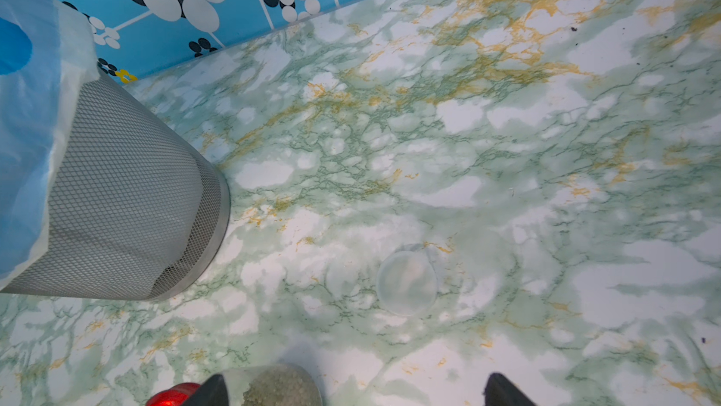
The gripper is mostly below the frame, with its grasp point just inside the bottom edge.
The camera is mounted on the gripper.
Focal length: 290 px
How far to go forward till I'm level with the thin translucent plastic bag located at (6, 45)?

approx. 3.8 inches

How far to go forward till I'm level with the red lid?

approx. 1.3 inches

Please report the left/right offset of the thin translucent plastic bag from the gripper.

left: 6.5 inches

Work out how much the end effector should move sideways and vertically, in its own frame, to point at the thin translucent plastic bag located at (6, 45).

left: 6.5 inches, then up: 3.9 inches

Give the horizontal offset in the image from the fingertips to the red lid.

left: 3.8 inches

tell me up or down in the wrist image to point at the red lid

down

